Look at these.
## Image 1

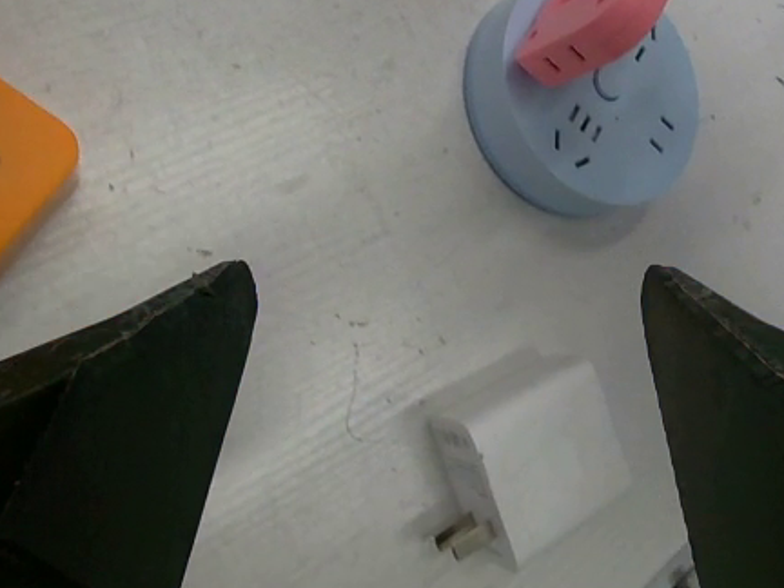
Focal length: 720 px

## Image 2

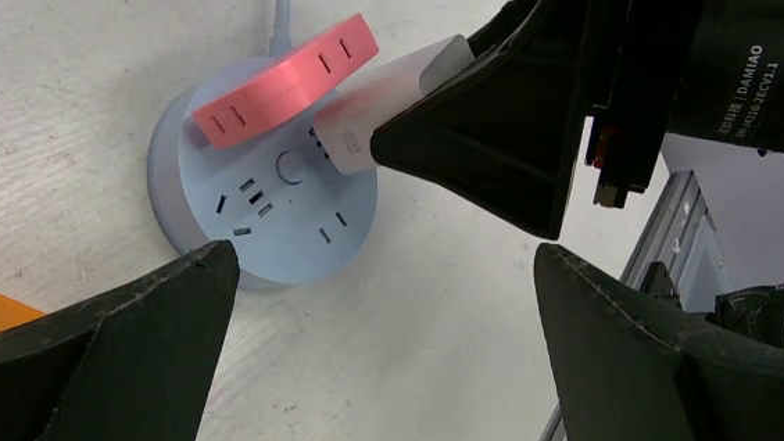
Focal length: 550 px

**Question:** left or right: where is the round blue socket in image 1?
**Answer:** Right.

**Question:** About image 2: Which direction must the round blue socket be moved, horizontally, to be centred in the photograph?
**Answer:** Right.

